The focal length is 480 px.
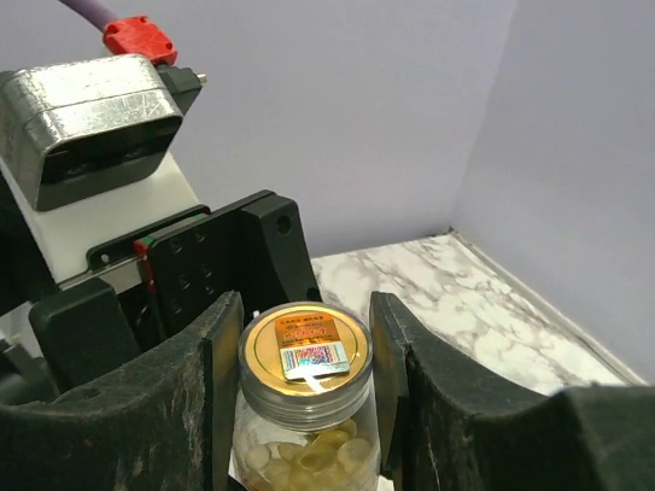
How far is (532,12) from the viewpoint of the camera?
0.757 m

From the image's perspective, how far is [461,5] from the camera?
73.2 centimetres

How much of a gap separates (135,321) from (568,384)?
66.0 cm

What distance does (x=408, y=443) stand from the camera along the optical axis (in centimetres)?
8.9

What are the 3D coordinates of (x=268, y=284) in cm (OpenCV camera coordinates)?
(-2.3, 1.5, 18.6)

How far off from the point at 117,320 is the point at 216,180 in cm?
57.9

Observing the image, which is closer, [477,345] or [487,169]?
[477,345]

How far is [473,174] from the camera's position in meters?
0.933

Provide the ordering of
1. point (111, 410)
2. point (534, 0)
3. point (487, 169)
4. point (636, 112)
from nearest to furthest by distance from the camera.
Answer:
point (111, 410), point (636, 112), point (534, 0), point (487, 169)

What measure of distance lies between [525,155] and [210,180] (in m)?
0.533

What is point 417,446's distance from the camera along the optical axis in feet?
0.263

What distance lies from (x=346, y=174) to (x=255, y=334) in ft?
2.238

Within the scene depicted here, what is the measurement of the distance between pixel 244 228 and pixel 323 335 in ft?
0.199

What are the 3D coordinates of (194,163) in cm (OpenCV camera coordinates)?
(-18.7, -11.5, 66.8)

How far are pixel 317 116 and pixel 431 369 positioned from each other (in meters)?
0.672

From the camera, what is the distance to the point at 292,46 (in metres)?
0.641

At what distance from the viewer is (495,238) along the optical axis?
2.997 ft

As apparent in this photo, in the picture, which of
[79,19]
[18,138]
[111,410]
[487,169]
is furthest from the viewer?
[487,169]

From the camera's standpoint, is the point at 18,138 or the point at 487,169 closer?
the point at 18,138

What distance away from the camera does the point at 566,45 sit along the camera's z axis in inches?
28.23

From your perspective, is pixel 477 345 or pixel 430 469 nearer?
pixel 430 469

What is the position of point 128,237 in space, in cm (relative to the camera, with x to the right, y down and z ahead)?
(-6.8, -0.3, 16.3)

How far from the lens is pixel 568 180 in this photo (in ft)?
2.466
